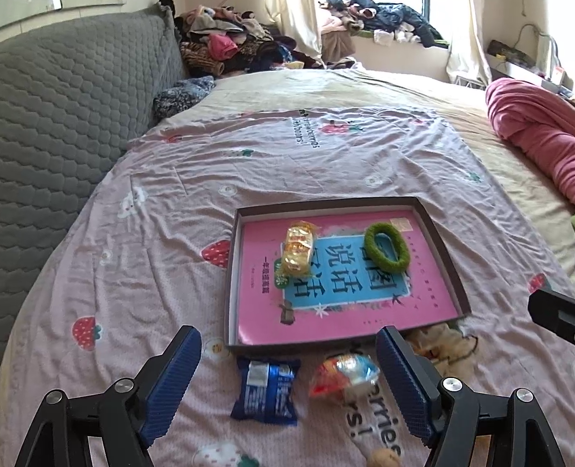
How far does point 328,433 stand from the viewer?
0.740ft

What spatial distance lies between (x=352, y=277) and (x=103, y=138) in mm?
874

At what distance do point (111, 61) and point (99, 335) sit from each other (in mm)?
990

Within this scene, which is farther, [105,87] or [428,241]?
[105,87]

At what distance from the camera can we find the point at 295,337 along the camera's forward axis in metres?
0.316

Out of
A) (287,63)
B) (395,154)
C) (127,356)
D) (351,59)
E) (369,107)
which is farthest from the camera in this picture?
(351,59)

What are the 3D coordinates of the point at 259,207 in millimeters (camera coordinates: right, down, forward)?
(-47, -44, 453)

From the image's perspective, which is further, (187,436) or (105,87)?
(105,87)

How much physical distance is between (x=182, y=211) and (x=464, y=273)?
50.5 cm

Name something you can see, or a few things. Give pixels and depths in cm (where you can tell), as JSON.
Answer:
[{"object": "pink strawberry-print sheet", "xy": [154, 263], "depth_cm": 41.0}, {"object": "shallow dark-rimmed cardboard tray", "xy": [445, 258], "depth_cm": 35.6}, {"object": "yellow wrapped snack pack", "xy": [297, 248], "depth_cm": 38.0}, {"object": "green fuzzy hair ring", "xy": [385, 247]}, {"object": "blue foil snack packet", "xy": [266, 390], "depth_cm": 25.2}]

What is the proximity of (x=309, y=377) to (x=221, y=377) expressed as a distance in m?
0.103

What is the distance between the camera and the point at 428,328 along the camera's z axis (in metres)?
0.273

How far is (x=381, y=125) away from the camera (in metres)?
0.726

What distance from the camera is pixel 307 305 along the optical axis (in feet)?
1.135

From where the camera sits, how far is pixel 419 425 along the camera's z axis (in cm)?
6.2

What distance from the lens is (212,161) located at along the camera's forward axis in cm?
60.6

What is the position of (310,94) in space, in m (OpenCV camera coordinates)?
(0.091, -0.578, 1.018)

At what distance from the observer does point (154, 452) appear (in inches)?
7.92
